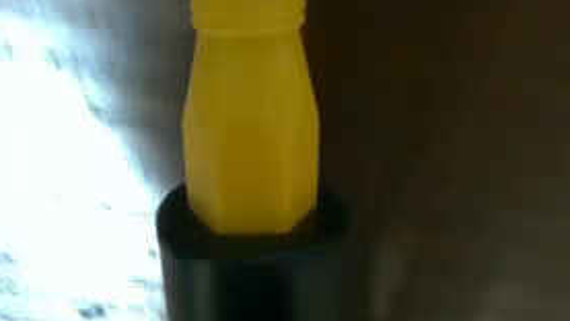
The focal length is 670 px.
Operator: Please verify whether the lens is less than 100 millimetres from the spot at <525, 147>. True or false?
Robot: True.
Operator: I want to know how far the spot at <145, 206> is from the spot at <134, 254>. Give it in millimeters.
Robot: About 7 millimetres.
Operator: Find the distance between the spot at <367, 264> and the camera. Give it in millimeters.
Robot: About 81 millimetres.
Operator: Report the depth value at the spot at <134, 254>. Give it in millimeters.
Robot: About 81 millimetres.
